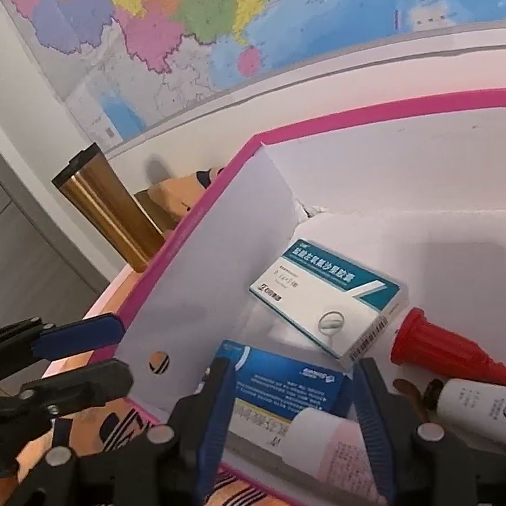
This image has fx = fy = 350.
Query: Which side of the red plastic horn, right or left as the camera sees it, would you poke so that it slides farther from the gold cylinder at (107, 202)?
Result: Left.
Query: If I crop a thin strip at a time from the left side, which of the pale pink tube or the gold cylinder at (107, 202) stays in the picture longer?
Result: The pale pink tube.
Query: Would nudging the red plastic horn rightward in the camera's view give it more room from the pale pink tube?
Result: Yes.
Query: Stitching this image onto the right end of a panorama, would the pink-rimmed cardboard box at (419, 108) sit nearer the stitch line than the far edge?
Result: No.
